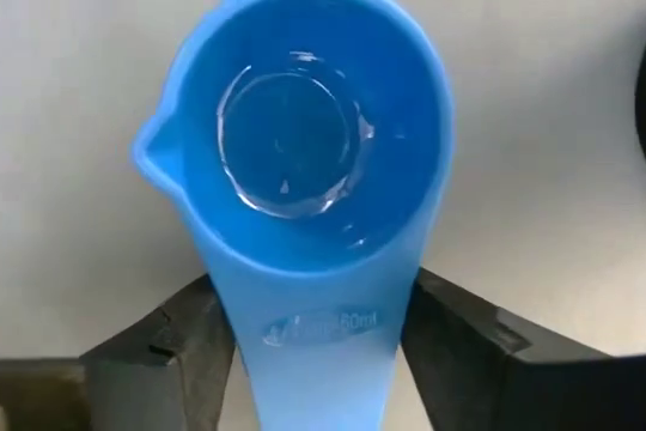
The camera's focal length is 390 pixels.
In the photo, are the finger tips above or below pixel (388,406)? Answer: above
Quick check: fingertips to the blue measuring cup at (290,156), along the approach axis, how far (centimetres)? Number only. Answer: 0.5
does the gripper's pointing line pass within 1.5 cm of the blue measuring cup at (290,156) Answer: nope
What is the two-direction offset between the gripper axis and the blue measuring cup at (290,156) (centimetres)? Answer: left by 1.0 and up by 3.4
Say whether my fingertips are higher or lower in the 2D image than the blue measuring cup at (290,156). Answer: lower
